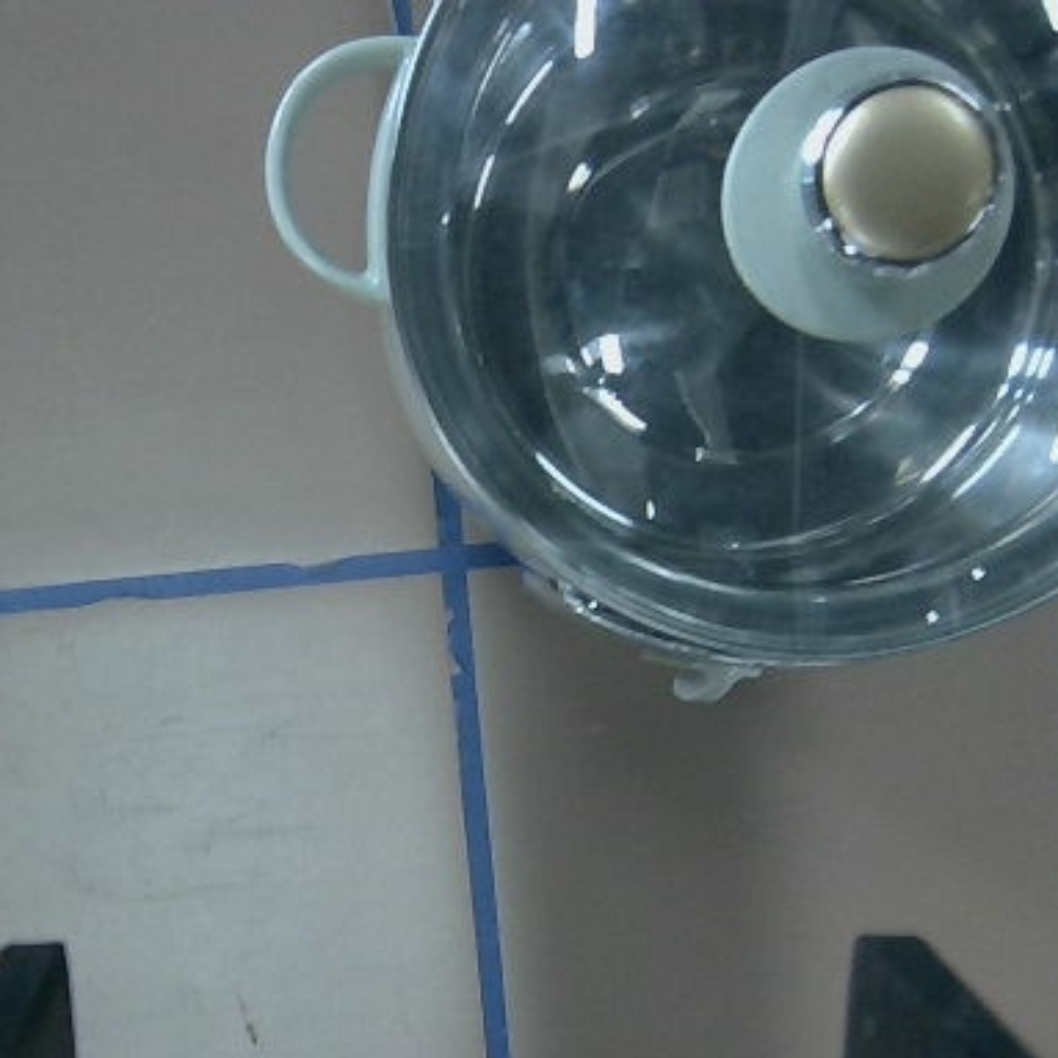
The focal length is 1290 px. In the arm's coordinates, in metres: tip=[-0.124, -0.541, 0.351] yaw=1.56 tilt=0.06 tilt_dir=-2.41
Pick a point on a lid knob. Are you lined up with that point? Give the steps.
Lid knob: at (910, 167)
Going straight down, the gripper lands at: (451, 612)
Offset right in the picture ≈ 0.101 m
Offset up in the picture ≈ 0.123 m
Picture right, in the arm's axes = (cos(yaw), sin(yaw)) = (cos(1.56), sin(1.56)) = (0.011, 1.000)
Picture up, in the arm's axes = (-sin(yaw), cos(yaw)) = (-1.000, 0.011)
Move = offset right × picture right + offset up × picture up = 0.101 × (0.011, 1.000) + 0.123 × (-1.000, 0.011) = (-0.122, 0.102) m
Target = tip + move = (-0.124, -0.541) + (-0.122, 0.102) = (-0.246, -0.439) m
Length of the move = √((-0.122)² + 0.102²) = 0.159 m
Lined up (within 0.02 m)? 0.159 ≥ 0.02, so no
